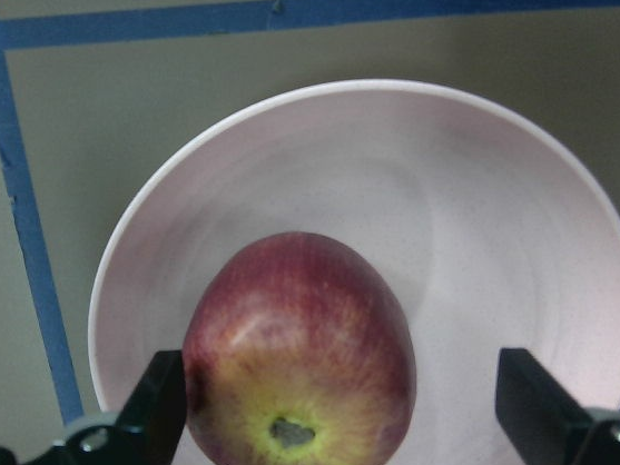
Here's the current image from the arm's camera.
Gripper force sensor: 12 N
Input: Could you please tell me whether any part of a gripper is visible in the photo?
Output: Yes, dark gripper fingers are visible near the bottom of the photo.
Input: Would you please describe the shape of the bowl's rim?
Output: The bowl's rim is round.
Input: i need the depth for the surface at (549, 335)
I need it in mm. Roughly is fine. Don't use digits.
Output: Two hundred seven millimetres.
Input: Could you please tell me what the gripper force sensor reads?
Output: 12 N
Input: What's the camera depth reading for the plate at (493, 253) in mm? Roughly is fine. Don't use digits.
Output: Two hundred millimetres.
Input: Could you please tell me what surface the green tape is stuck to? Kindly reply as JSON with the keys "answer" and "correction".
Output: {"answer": "a grayish surface", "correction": "the tape is blue, not green"}
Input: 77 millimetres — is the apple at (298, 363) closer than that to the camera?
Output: No.
